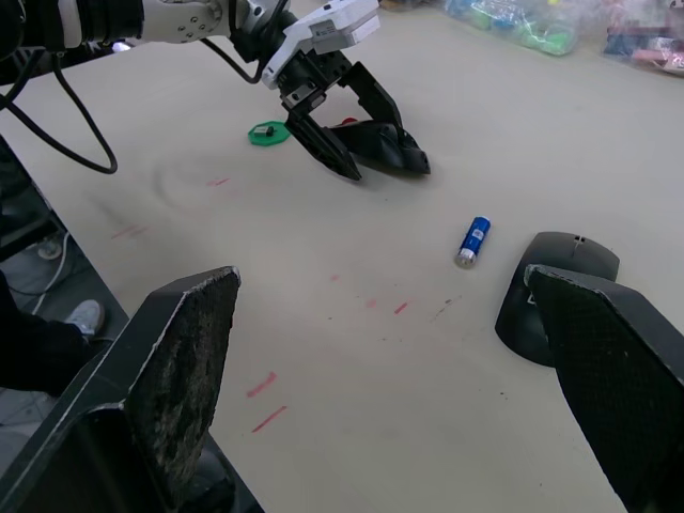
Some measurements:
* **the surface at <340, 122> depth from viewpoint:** 46.5 cm
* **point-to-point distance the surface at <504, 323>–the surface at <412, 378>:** 6.6 cm
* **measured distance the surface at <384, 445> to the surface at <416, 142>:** 26.1 cm
